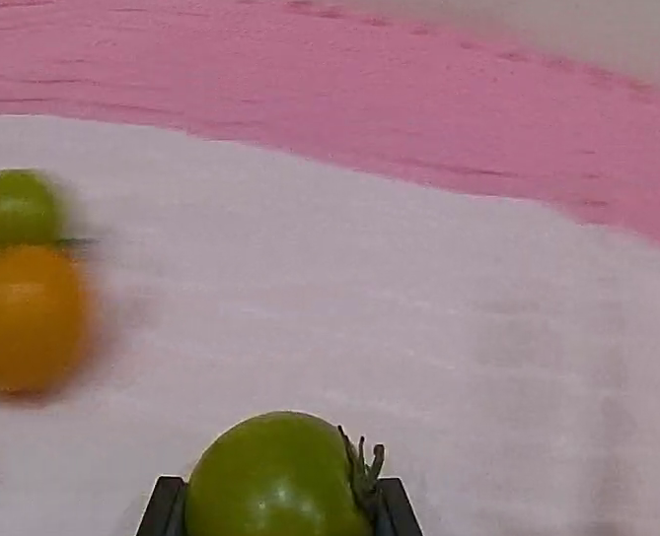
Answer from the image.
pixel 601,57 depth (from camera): 31.4cm.
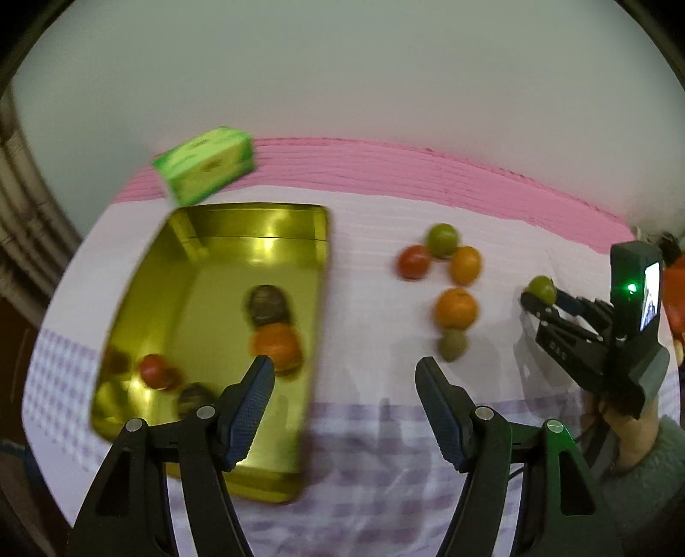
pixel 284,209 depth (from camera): 23.7cm.
